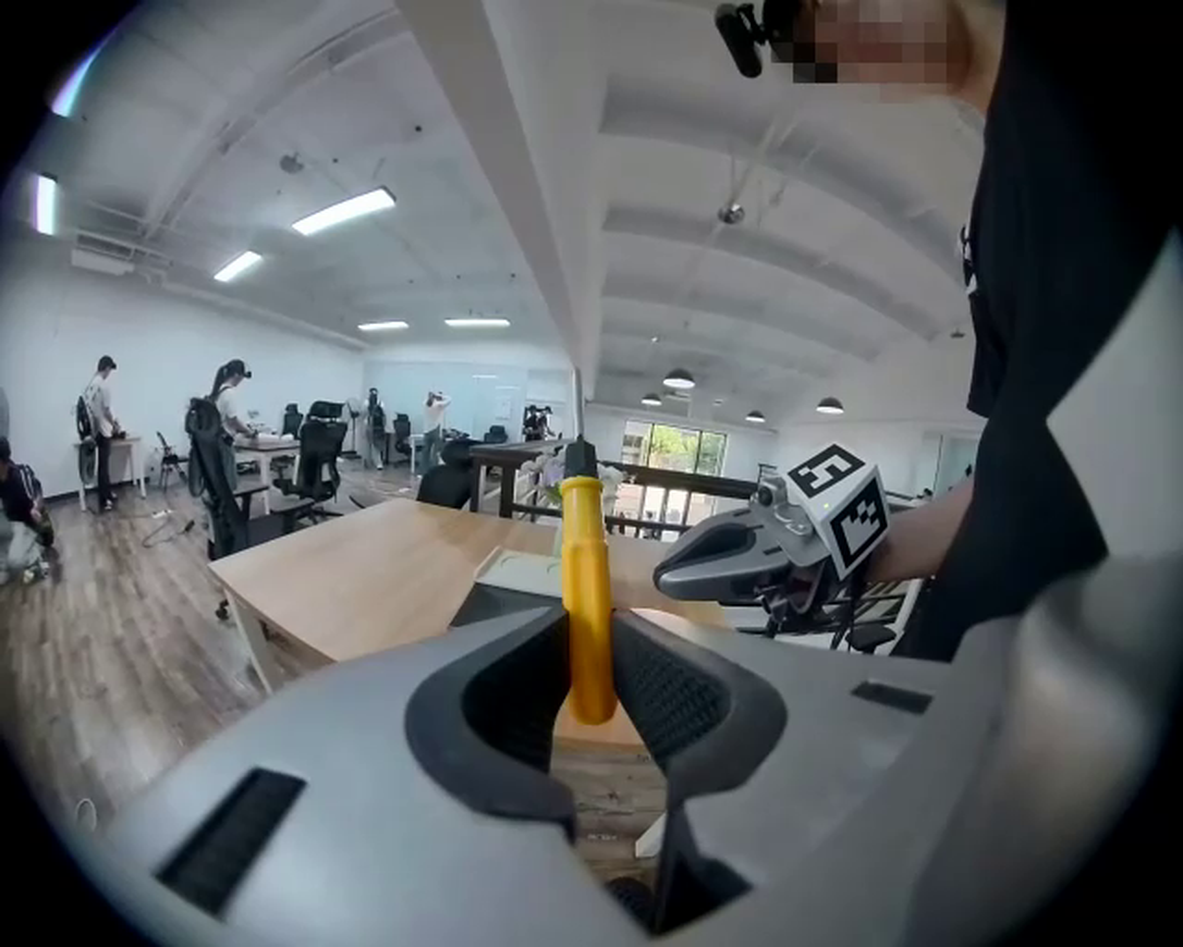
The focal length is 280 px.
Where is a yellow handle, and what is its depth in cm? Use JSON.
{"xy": [586, 592], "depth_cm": 10.7}
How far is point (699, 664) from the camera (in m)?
0.066
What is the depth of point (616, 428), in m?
5.758
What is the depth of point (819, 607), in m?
0.192
